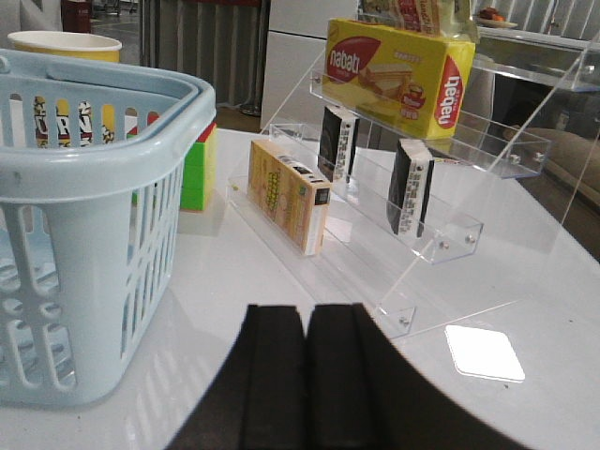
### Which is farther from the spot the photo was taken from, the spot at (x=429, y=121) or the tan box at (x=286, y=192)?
The tan box at (x=286, y=192)

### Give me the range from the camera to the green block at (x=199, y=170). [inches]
21.6 in

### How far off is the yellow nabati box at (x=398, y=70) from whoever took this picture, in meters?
0.465 m

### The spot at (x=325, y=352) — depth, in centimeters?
9.4 cm

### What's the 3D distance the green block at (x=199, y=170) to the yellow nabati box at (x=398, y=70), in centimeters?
25.1 cm

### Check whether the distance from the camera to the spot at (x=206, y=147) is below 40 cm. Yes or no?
No

